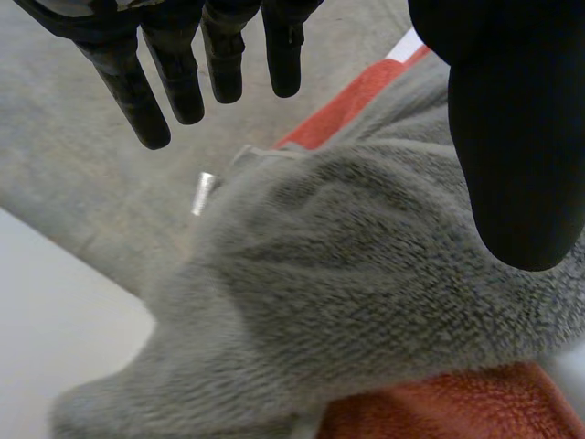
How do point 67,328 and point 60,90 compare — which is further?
point 60,90

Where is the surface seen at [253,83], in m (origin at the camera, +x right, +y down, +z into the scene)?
(-0.055, -0.193, 0.497)

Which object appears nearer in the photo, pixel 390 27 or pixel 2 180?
pixel 2 180

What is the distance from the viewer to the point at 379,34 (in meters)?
0.54

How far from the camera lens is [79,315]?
35.9 cm

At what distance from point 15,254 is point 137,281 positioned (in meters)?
0.15

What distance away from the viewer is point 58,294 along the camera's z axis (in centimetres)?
36.2

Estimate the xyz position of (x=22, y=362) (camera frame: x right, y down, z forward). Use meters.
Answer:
(-0.199, 0.103, 0.262)

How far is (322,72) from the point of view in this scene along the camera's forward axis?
525mm

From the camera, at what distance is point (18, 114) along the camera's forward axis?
417 millimetres

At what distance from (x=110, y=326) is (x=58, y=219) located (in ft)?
0.55

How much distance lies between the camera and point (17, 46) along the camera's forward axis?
405 mm

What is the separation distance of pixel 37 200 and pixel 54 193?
0.02 metres

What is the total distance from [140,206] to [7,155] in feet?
0.51

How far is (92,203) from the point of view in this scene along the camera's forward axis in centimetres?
45.9

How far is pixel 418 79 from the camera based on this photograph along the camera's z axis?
239 mm

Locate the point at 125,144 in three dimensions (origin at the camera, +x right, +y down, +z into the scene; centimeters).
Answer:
(-21.6, -10.0, 46.0)

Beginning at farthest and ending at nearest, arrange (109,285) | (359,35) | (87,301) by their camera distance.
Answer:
(359,35), (109,285), (87,301)

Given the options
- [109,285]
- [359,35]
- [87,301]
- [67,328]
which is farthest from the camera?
[359,35]

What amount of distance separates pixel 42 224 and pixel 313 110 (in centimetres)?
39.2

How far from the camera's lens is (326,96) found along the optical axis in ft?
1.75

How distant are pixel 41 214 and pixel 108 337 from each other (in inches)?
7.83
